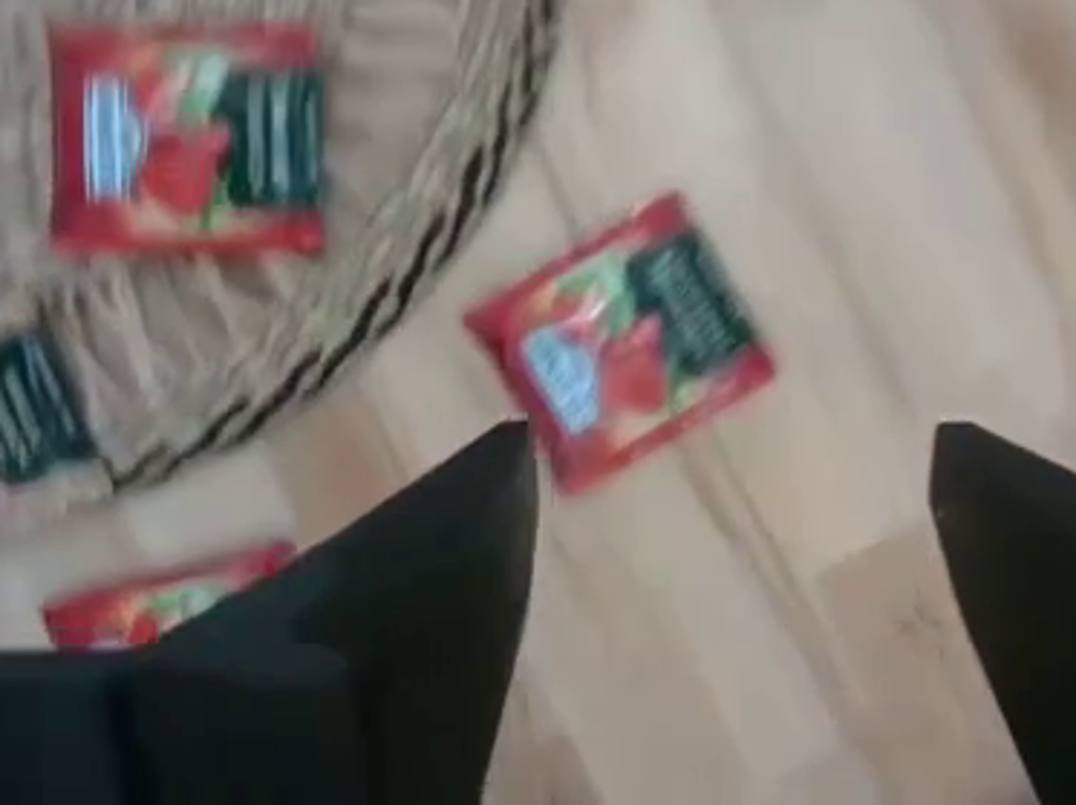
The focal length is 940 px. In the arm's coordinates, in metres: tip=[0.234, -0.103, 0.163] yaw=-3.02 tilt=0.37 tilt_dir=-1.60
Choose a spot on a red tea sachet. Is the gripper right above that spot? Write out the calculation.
Red tea sachet: at (621, 341)
Where the gripper would land: (650, 355)
Offset right in the image ≈ -0.008 m
Offset up in the image ≈ 0.005 m
Image right, in the arm's axes = (cos(yaw), sin(yaw)) = (cos(-3.02), sin(-3.02)) = (-0.993, -0.121)
Image up, in the arm's axes = (-sin(yaw), cos(yaw)) = (0.121, -0.993)
Move = offset right * image right + offset up * image up = -0.008 * (-0.993, -0.121) + 0.005 * (0.121, -0.993) = (0.009, -0.004) m
New position = tip + move = (0.234, -0.103) + (0.009, -0.004) = (0.243, -0.107) m
Length of the move = sqrt(0.009^2 + (-0.004)^2) = 0.010 m
Lined up (within 0.02 m)? 0.010 < 0.02, so yes
